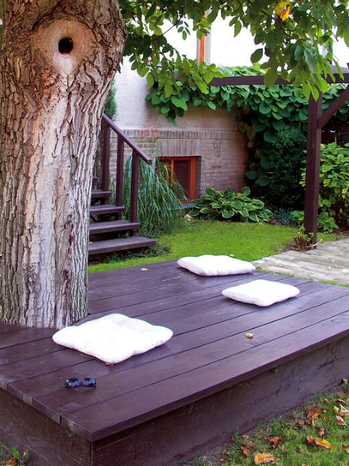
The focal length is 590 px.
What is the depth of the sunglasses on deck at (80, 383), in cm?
226.6
